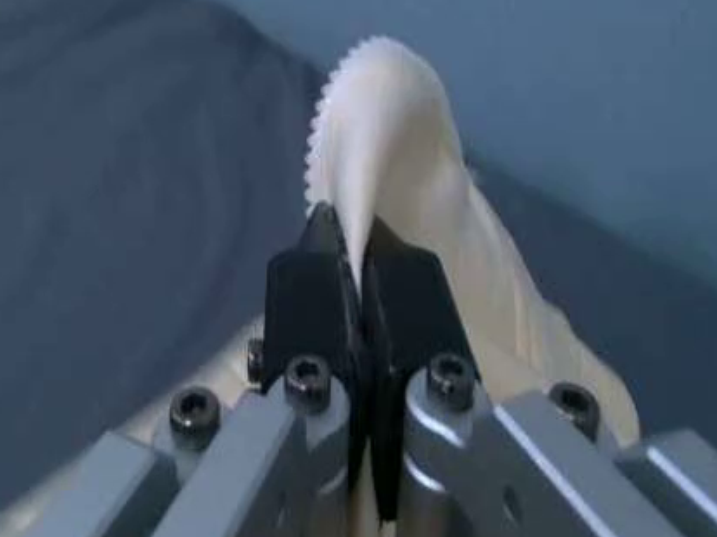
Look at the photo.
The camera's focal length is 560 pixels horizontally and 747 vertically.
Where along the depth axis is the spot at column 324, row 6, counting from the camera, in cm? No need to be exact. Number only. 50
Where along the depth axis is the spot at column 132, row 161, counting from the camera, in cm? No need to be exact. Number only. 44
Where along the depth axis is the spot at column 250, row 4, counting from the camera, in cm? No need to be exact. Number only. 55
